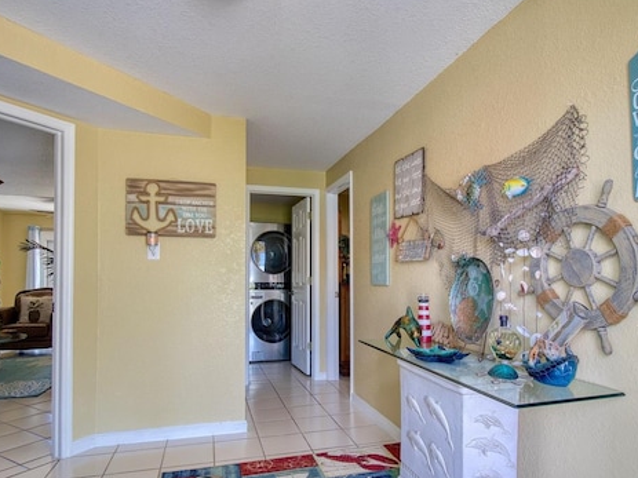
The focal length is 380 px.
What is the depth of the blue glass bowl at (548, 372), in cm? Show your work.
Opposite edges: (526, 372), (578, 359)
True span ≈ 18.2 cm
Apparent span = √((578 − 526)² + (372 − 359)²) = 54 px
Distance = focal length × true span / apparent span = 380 × 18.2 / 54 = 128.1 cm
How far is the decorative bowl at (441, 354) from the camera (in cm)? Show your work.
Opposite edges: (408, 350), (468, 354)
True span ≈ 27.3 cm
Apparent span = √((468 − 408)² + (354 − 350)²) = 60 px
Distance = focal length × true span / apparent span = 380 × 27.3 / 60 = 172.9 cm
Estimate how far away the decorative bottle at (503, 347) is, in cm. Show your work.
Opposite edges: (507, 315), (500, 380)
True span ≈ 26.3 cm
Apparent span = √((507 − 500)² + (380 − 315)²) = 65 px
Distance = focal length × true span / apparent span = 380 × 26.3 / 65 = 153.8 cm
